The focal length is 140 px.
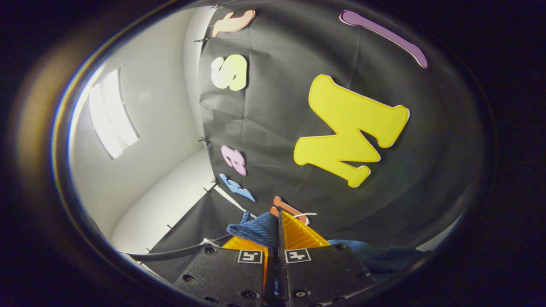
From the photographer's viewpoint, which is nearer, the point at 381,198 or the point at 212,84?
the point at 381,198

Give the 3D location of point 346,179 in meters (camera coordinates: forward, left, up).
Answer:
(0.429, -0.257, -0.091)

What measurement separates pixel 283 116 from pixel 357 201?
1.531ft

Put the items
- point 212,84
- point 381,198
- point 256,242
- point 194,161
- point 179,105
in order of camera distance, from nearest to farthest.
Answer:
point 256,242 → point 381,198 → point 212,84 → point 179,105 → point 194,161

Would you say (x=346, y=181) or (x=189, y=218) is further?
(x=189, y=218)

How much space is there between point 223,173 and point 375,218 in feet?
3.271

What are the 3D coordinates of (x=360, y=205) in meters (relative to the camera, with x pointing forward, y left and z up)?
(0.441, -0.350, -0.224)

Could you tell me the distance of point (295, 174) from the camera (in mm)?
556

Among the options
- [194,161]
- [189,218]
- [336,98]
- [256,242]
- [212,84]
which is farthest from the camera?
[194,161]

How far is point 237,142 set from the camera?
2.274 ft

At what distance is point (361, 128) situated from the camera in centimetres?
31.3

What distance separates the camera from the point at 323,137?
0.397m

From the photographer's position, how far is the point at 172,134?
158.3 cm

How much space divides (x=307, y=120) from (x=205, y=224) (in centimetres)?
123.0

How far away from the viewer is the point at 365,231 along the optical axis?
0.484m

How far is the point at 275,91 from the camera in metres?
0.424

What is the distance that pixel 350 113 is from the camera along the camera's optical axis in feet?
1.018

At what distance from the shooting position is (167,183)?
59.90 inches

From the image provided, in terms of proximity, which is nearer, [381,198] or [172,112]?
[381,198]

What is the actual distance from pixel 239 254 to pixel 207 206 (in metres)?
1.271

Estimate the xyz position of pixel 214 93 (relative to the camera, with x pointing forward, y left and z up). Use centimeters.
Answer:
(61.2, 31.5, 38.4)

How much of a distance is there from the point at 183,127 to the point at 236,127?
5.330 feet

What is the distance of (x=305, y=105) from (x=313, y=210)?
1.774ft
